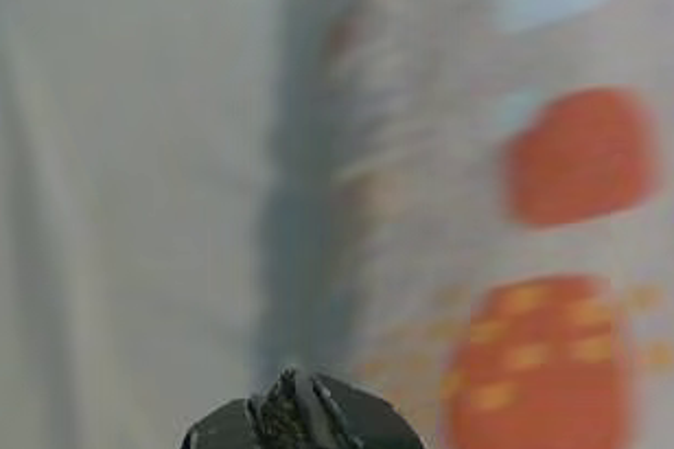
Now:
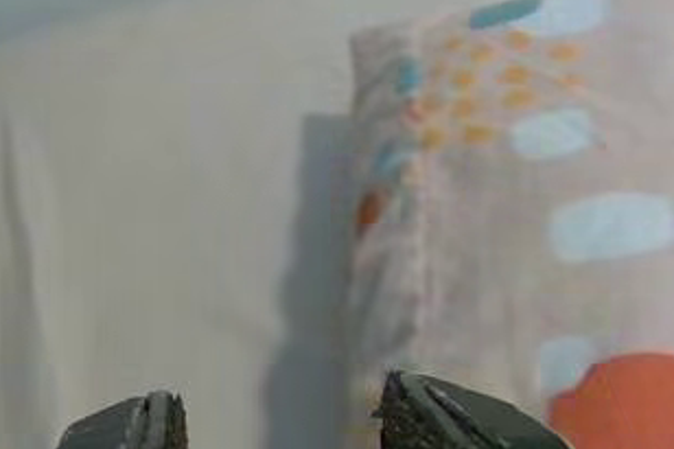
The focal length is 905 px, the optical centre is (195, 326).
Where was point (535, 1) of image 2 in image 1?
out of view
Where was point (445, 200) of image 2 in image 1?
[406, 6]
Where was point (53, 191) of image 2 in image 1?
[47, 85]
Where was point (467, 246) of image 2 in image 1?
[428, 38]
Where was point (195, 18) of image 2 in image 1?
out of view
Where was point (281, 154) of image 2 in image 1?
[259, 25]
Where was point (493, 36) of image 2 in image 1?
out of view
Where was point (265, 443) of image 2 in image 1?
[265, 273]
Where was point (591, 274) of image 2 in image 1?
[538, 37]
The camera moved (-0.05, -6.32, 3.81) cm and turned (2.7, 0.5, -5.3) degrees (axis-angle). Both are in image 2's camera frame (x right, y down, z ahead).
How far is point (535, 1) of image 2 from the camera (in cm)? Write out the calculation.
Match in image 1: out of view, so can't triangulate
Depth by eye ≈ 46.2 cm
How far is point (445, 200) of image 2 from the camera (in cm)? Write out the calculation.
Match in image 1: (406, 6)
Lens distortion: small
With the camera's turn undone = (406, 6) rotated by (-2.7, -0.5, 5.3) degrees = (421, 74)
Parallax in y = 74 - 200 = -126 px
Pixels from centre = 74 - 326 = -252 px
Depth = (focal length * move down - pixels from centre * move ahead) / parallax = (905 * (-6.32) - (-252) * 3.81) / (-126) = (-5719.6 - (-960.12)) / (-126) = -4759.48 / (-126) = 37.8 cm
